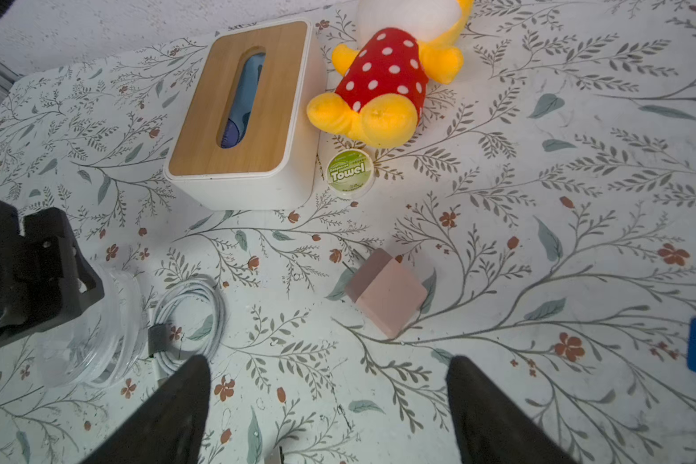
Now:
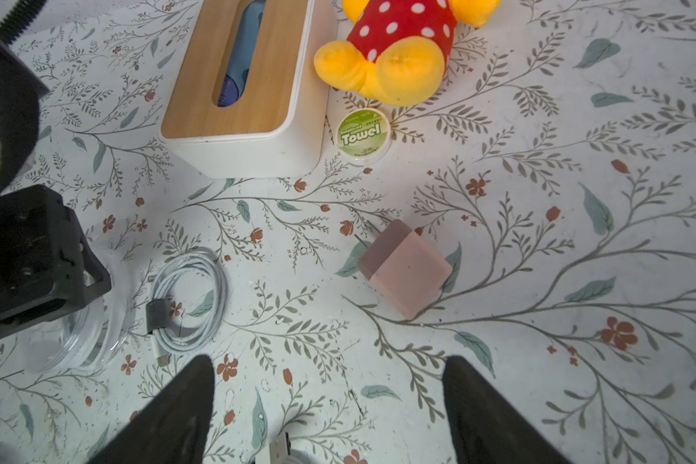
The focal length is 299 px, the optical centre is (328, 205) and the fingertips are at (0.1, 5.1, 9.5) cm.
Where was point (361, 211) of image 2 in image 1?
[348, 240]
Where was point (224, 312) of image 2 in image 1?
[222, 335]
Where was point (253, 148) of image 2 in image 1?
[252, 185]
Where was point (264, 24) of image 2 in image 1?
[263, 76]
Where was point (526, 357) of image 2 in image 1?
[493, 370]
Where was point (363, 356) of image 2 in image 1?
[350, 373]
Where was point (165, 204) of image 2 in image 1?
[167, 234]
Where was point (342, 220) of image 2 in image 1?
[332, 248]
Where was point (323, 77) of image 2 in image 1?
[314, 123]
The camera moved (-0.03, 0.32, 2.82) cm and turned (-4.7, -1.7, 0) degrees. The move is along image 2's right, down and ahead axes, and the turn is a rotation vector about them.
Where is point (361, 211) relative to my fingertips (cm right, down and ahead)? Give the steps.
Match in image 1: (348, 240)
Lens distortion: small
Without the rotation = (348, 240) rotated by (4.7, 1.7, 0) degrees = (357, 215)
Disparity in x = 357 - 361 = -4 px, too small to triangulate
Depth by eye ≈ 23.4 cm
Right of the camera = (x - centre x) × depth / focal length = (361 - 328) × 23.4 / 299 = 2.6 cm
Down from the camera = (y - centre y) × depth / focal length = (211 - 205) × 23.4 / 299 = 0.5 cm
From the fingertips = (right, down, depth) - fingertips = (2.6, 0.5, 23.4) - (0.1, 5.1, 9.5) = (2.5, -4.6, 13.9) cm
Between the fingers? no
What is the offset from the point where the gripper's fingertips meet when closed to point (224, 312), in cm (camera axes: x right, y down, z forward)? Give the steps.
Match in image 1: (222, 335)
Lens distortion: small
Without the rotation = (222, 335) rotated by (4.7, 1.7, 0) degrees = (235, 306)
Disparity in x = 235 - 224 = 11 px
Pixels from centre = 235 - 328 = -93 px
Depth = (focal length × move right - pixels from centre × move ahead) / disparity = (299 × (-0.03) - (-93) × 2.82) / 11 = (-8.97 - (-262.26)) / 11 = 253.29 / 11 = 23.0 cm
Right of the camera ≈ -8.0 cm
Down from the camera ≈ 7.7 cm
From the fingertips = (right, down, depth) - fingertips = (-8.0, 7.7, 23.0) - (0.1, 5.1, 9.5) = (-8.1, 2.6, 13.5) cm
Between the fingers? no
